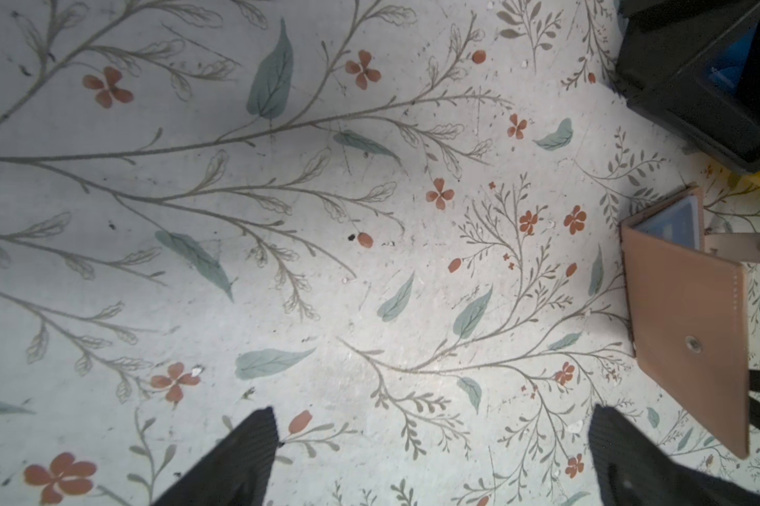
fingertip approach distance the blue credit card at (x=672, y=224):
14.9 cm
the card holder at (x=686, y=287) lateral side relative to the gripper:
Right
the blue credit card at (x=672, y=224) L-R distance from jaws:
16.3 cm to the right
forward gap from the gripper tips along the approach axis to the card holder:
8.5 cm
